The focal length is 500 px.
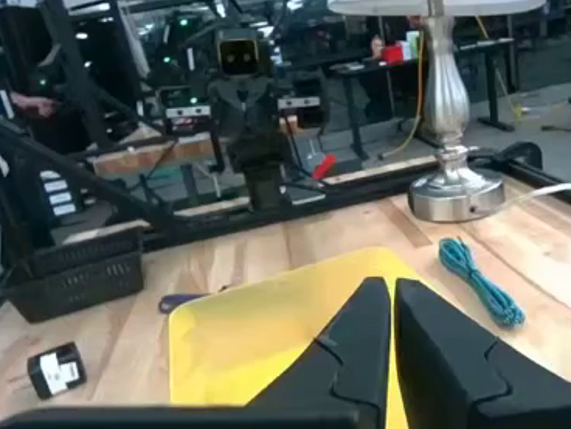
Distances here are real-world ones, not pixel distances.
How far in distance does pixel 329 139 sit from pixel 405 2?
177.41 inches

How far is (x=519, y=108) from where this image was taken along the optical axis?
4.886m

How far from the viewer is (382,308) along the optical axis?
86mm

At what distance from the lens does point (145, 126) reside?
2121 millimetres

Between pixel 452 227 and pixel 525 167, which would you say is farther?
pixel 525 167

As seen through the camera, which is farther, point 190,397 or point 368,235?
point 368,235

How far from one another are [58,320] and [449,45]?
56.0 cm

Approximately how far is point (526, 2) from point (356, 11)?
20.7cm

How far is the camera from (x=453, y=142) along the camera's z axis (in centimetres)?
62.5

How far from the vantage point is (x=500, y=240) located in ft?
1.776

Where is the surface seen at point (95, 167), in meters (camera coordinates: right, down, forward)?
(-0.622, -0.157, 1.771)

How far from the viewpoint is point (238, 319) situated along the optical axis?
39.8 cm

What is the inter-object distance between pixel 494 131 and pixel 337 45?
5.254 feet

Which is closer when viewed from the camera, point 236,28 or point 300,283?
point 300,283

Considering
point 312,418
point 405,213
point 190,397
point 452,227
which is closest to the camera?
point 312,418

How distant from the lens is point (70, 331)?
575 millimetres

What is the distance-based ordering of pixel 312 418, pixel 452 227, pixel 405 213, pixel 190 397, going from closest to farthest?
1. pixel 312 418
2. pixel 190 397
3. pixel 452 227
4. pixel 405 213

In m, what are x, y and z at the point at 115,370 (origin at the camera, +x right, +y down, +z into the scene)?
(-0.151, 0.141, 0.477)

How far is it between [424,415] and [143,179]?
1.792 m

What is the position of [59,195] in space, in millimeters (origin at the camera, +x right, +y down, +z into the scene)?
(-773, -67, 1863)

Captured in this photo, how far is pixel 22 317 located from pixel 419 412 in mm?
656

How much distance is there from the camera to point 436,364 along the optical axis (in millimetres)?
68

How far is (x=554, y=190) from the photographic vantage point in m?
0.556
